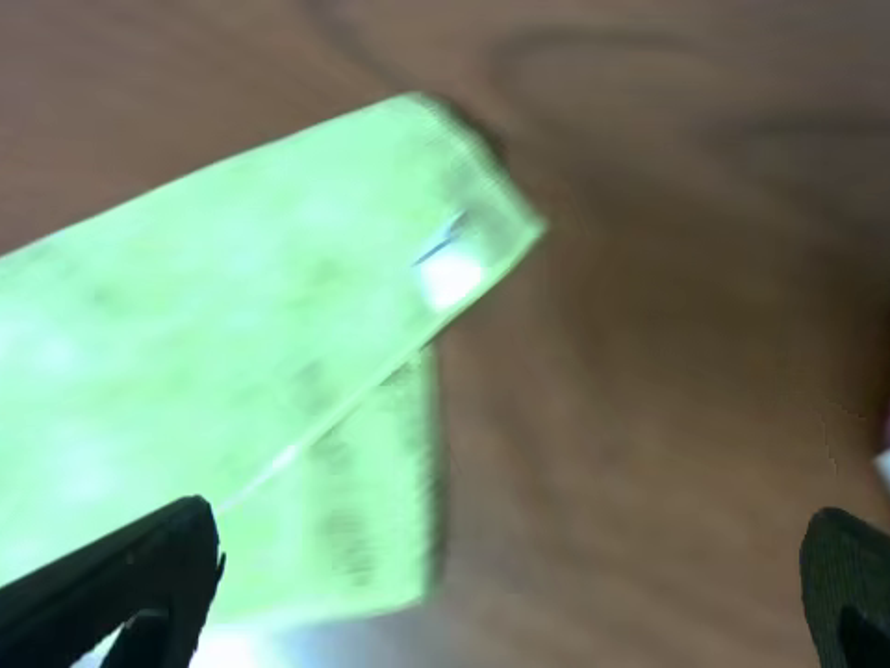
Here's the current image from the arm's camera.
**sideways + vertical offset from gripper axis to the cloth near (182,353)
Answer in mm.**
left by 135 millimeters and down by 41 millimeters

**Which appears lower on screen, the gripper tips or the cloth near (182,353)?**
the gripper tips

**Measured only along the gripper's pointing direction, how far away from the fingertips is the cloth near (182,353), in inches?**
5.9 inches

